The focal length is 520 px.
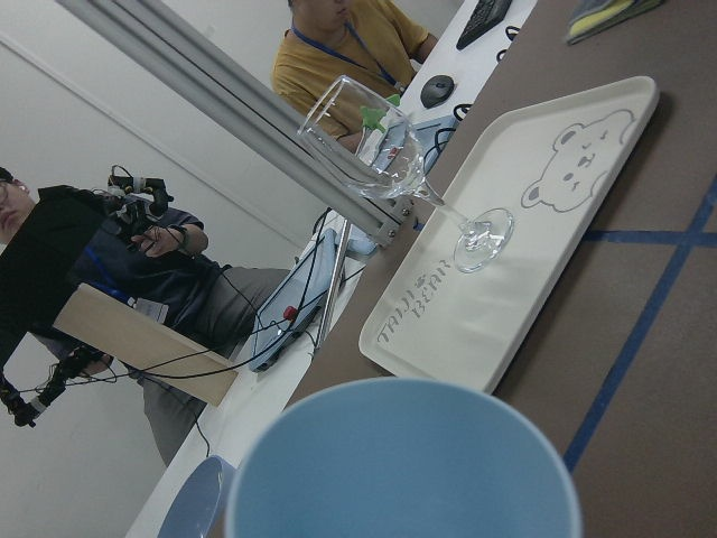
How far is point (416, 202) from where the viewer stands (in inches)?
25.94

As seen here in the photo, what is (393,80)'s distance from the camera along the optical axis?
1.663 metres

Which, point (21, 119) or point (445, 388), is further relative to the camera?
point (21, 119)

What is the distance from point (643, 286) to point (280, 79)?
145.4 cm

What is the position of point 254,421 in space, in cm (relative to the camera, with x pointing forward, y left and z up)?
(97.3, 19.4, -28.0)

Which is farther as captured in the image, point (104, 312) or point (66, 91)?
point (66, 91)

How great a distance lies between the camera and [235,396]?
113.8 centimetres

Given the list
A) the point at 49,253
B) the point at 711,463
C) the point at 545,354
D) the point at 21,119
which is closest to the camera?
the point at 711,463

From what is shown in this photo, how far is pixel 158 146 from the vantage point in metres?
2.305

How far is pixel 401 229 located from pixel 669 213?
34.7 centimetres

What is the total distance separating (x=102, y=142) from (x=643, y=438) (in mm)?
2399

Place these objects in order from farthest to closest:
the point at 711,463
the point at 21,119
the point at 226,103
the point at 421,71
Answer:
the point at 21,119, the point at 421,71, the point at 226,103, the point at 711,463

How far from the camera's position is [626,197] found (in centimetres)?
37.3

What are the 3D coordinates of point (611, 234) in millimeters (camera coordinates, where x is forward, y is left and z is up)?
(366, -177, 26)

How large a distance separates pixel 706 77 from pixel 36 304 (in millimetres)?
1157

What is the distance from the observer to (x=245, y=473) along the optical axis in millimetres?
185

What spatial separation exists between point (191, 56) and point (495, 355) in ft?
1.394

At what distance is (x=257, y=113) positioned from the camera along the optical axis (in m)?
0.575

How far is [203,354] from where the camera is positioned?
47.10 inches

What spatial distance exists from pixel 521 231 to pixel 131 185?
3.231ft

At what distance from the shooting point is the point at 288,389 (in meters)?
0.925

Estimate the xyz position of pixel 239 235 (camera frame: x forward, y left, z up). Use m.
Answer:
(2.477, 0.570, 0.171)

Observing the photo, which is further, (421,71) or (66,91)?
(66,91)
